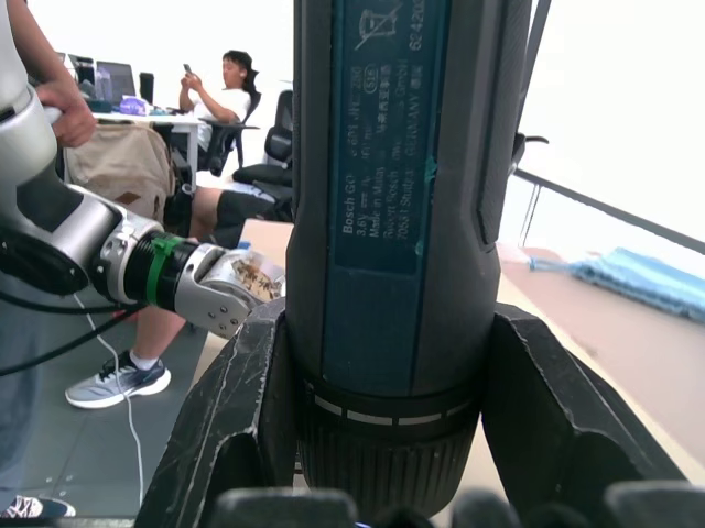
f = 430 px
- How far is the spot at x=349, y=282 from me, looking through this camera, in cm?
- It's 6.8 cm away.
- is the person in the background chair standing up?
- no, they're sitting down.
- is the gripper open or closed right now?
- it's closed around the tool it's holding.
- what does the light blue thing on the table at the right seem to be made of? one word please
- fabric
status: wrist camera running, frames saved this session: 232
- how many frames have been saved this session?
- 232 frames
